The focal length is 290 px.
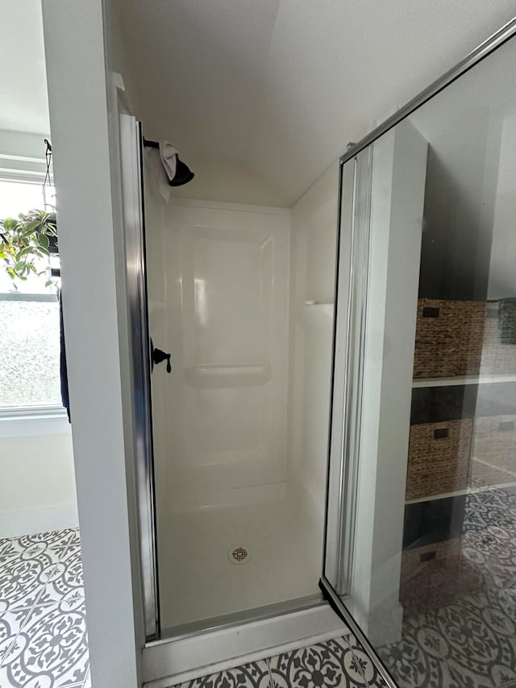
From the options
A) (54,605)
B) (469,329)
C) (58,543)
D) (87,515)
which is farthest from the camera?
(58,543)

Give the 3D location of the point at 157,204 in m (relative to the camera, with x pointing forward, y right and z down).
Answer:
(1.48, -0.51, -0.70)

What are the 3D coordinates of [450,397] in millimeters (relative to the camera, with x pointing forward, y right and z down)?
(1056, 693, 192)

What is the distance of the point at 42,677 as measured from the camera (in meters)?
1.03

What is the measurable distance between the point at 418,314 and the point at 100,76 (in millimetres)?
1118

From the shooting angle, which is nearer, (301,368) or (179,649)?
(179,649)

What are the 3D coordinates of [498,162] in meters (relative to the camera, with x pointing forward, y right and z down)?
(0.83, 0.68, -0.51)

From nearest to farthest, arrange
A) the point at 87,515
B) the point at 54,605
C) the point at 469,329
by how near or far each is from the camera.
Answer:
the point at 87,515
the point at 469,329
the point at 54,605

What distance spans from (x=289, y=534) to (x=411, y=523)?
0.87 meters

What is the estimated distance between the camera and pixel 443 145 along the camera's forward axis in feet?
3.06

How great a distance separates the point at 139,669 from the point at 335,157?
2.02 metres

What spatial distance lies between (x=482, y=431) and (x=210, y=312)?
59.0 inches

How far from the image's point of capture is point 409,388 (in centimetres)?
106

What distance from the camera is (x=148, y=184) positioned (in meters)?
1.14

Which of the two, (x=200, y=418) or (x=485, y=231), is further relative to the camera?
(x=200, y=418)

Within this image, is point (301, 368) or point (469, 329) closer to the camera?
point (469, 329)

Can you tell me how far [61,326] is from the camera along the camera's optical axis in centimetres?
143

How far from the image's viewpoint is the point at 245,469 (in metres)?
2.03

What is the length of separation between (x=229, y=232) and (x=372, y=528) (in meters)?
1.74

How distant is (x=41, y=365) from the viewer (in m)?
1.76

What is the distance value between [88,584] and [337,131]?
1.74 metres

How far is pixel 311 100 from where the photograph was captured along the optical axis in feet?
3.58

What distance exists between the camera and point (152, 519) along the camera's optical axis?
102 cm
